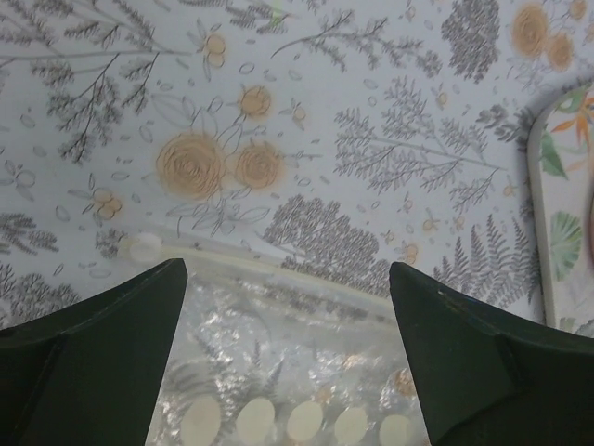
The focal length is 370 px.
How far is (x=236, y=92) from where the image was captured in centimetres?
21.8

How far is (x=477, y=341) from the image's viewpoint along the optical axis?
0.265 feet

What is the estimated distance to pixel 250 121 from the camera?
0.224m

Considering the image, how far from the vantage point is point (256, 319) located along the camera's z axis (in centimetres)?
25.1

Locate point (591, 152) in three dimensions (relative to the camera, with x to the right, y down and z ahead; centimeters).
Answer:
(28.3, -6.9, 33.7)

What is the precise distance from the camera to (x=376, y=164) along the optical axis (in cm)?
26.2

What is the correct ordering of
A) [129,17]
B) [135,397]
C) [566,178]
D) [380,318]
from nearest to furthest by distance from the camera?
1. [135,397]
2. [129,17]
3. [380,318]
4. [566,178]

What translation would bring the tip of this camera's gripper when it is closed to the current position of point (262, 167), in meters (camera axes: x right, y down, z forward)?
(-0.016, -0.055, 0.083)

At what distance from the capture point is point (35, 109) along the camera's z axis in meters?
0.184

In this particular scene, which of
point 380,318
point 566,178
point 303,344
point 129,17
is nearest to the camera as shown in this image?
point 129,17

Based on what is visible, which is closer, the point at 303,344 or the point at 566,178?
the point at 303,344

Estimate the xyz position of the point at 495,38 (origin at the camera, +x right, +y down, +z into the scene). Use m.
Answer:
(0.159, -0.146, 0.279)

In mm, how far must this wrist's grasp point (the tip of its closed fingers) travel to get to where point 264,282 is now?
102

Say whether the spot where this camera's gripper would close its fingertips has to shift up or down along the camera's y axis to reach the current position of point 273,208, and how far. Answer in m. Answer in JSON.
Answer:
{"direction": "up", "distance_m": 0.030}

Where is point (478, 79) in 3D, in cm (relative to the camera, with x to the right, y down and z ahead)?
(14.7, -11.4, 28.1)

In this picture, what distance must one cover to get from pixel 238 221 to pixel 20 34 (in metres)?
0.146

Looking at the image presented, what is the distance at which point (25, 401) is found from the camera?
61 millimetres

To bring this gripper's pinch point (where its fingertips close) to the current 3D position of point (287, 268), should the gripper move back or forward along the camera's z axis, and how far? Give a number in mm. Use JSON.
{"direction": "forward", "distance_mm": 103}

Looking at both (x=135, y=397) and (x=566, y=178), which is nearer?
(x=135, y=397)

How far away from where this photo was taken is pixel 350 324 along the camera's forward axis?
0.922 ft

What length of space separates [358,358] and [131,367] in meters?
0.224

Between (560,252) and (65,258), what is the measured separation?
0.412 meters

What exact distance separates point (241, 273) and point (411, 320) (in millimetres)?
139

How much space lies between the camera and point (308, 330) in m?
0.268

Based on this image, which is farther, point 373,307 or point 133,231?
point 373,307

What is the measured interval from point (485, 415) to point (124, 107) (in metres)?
0.209

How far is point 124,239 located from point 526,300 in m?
0.362
